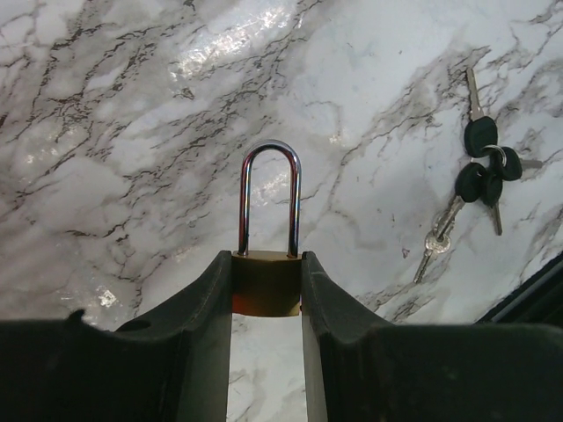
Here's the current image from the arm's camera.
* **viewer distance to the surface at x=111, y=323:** 0.193 metres.
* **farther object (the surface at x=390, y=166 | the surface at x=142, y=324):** The surface at x=390, y=166.
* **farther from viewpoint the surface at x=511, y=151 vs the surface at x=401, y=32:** The surface at x=511, y=151.
